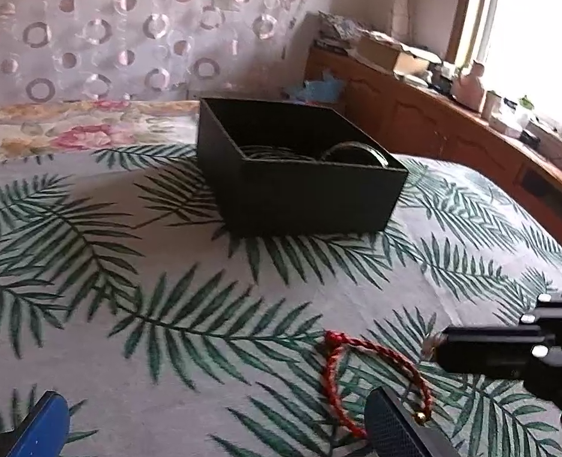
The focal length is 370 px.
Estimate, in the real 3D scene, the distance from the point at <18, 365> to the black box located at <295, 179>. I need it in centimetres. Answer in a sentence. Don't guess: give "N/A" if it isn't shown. From the point at <18, 365> to the black box located at <295, 179> it is 18.3cm.
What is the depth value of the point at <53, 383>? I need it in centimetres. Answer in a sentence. The range from the camera to the point at <53, 383> is 12.7cm.
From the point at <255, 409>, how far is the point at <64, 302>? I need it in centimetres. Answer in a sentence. Measured point to point, the point at <255, 409> and the point at <64, 302> are 11.2cm apart.
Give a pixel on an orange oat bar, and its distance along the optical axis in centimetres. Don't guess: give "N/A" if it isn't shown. N/A
